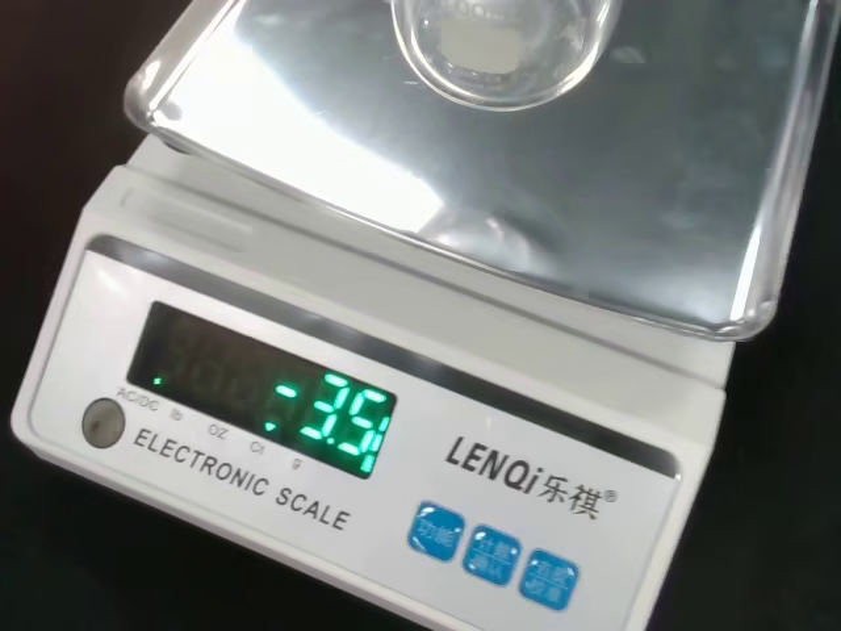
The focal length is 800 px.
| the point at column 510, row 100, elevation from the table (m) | 0.072 |
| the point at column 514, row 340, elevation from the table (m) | 0.057 |
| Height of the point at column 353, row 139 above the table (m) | 0.072 |
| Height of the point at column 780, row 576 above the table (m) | 0.000 |
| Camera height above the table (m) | 0.263 |
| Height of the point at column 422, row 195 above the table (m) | 0.073 |
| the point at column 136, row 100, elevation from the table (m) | 0.077 |
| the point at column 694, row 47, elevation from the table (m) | 0.072 |
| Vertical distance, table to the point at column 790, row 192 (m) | 0.075 |
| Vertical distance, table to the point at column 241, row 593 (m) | 0.000 |
